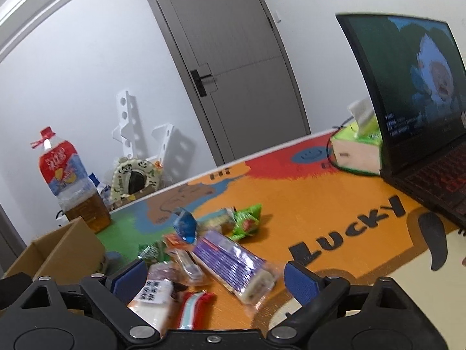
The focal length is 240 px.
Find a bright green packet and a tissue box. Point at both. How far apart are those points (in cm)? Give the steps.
Bright green packet: pixel (247, 218), depth ≈ 32.0 cm
Tissue box: pixel (358, 153), depth ≈ 32.7 cm
Difference in the image plane ≈ 20.9 cm
Depth difference = 32.7 - 32.0 = 0.7 cm
Distance = √(difference in the image plane² + depth difference²) = √(20.9² + 0.7²) = 20.9 cm
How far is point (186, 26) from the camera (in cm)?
151.0
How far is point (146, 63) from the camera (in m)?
1.633
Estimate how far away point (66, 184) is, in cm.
49.3
